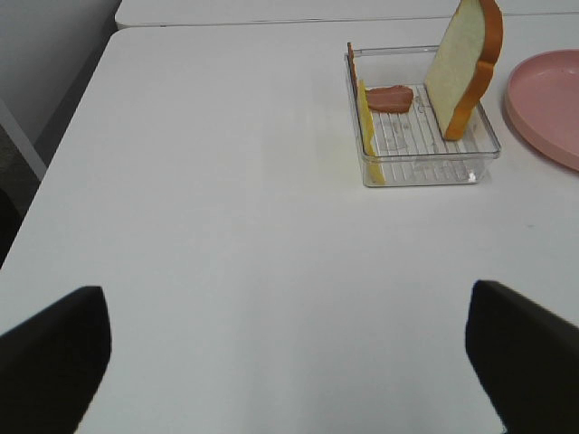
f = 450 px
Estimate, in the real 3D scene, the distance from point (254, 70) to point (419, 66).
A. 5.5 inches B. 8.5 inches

B.

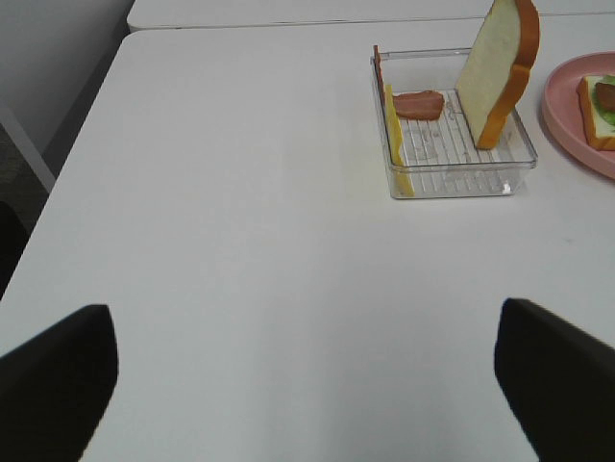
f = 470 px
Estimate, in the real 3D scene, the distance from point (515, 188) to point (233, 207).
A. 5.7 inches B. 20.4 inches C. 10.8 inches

C.

